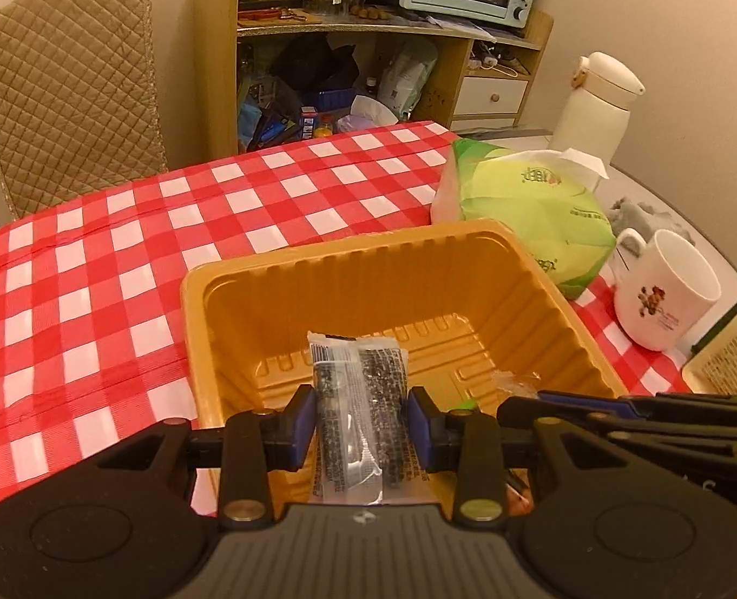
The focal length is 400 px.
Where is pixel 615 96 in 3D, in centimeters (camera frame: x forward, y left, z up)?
(29.1, -23.3, 18.9)

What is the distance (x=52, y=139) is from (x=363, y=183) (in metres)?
0.779

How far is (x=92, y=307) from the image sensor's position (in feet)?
0.811

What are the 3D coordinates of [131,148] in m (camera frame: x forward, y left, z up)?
(0.779, 0.555, 0.353)

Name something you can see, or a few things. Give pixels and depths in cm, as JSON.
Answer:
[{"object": "white bottle", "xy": [598, 106], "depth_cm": 30.5}, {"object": "green tissue pack", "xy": [536, 213], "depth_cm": 27.3}, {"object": "quilted chair", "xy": [66, 95], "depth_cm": 59.9}, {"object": "red-and-white checked cloth", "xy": [104, 278], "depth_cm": 26.5}, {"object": "white mug", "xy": [666, 294], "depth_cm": 25.9}, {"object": "orange plastic tray", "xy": [319, 256], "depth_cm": 22.3}]

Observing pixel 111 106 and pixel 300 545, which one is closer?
pixel 300 545

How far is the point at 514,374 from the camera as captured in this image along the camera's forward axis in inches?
10.19

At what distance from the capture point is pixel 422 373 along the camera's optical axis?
260 millimetres

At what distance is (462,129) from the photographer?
1.060 m

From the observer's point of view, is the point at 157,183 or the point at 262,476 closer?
the point at 262,476

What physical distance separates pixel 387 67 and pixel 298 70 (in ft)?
0.908

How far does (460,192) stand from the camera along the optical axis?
10.80 inches

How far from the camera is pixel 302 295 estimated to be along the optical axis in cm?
23.2

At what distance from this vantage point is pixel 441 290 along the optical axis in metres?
0.275

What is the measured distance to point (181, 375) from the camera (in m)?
0.230

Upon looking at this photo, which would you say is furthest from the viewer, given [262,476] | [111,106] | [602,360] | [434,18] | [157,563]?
[434,18]

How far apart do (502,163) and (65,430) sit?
35.5 cm
